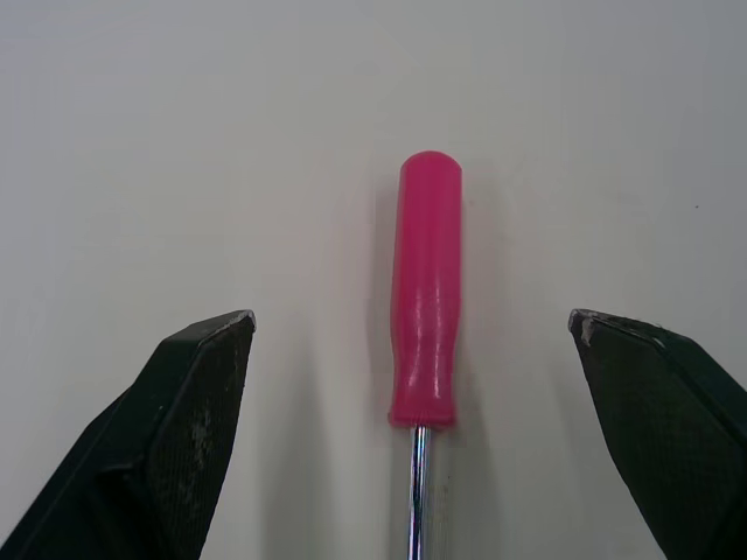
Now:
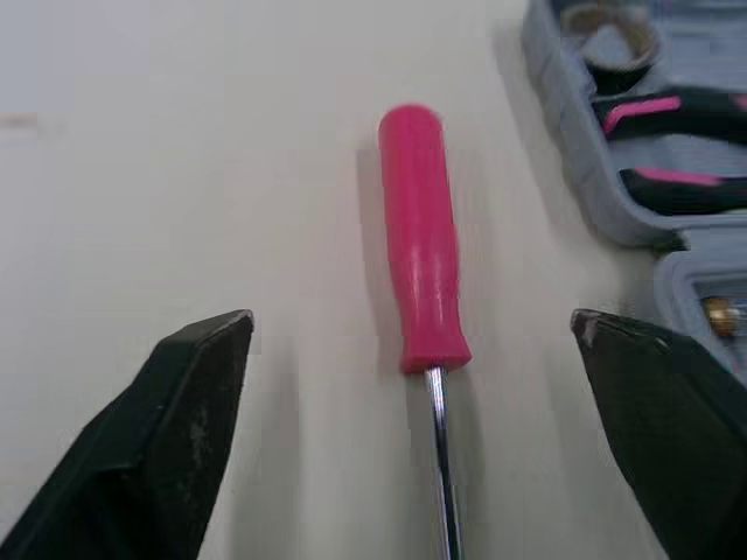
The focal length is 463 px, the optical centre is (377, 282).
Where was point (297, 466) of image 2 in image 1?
out of view
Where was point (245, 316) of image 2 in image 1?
on the gripper
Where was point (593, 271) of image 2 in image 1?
out of view
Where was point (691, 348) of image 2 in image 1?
on the gripper
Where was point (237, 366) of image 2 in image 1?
on the gripper
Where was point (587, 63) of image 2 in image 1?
out of view
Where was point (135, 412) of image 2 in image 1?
on the gripper
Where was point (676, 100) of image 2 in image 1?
out of view
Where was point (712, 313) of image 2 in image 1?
out of view
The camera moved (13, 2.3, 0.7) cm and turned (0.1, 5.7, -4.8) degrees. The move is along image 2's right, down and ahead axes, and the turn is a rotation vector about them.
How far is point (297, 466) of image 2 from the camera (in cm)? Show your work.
Same point in image 1: out of view, so can't triangulate
Estimated depth ≈ 12.4 cm
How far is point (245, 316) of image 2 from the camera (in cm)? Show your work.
Same point in image 1: it moves with the camera, so can't triangulate
Estimated depth ≈ 9.7 cm
